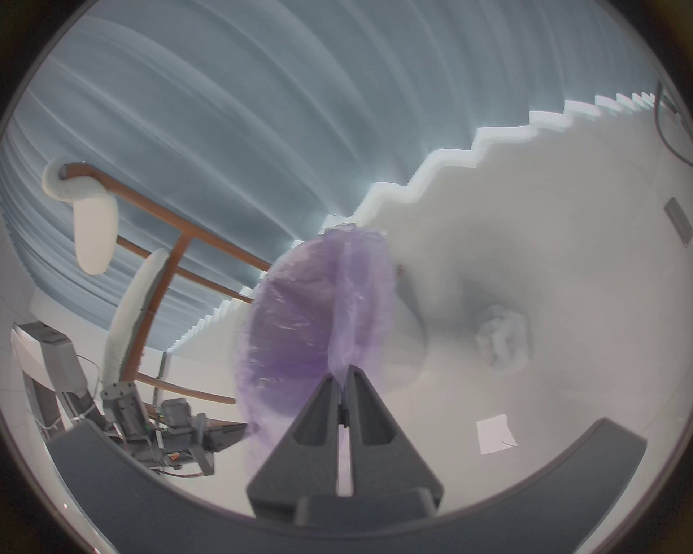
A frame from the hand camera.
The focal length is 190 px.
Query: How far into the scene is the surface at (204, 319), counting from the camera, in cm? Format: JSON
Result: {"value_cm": 117.4}
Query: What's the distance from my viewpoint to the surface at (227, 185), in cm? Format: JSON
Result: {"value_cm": 44.1}
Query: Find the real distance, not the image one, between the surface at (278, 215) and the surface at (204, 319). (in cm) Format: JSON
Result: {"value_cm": 115.4}
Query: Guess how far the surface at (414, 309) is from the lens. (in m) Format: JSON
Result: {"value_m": 0.374}
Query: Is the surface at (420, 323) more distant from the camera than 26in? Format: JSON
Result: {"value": false}
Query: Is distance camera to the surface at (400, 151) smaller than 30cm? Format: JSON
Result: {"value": false}
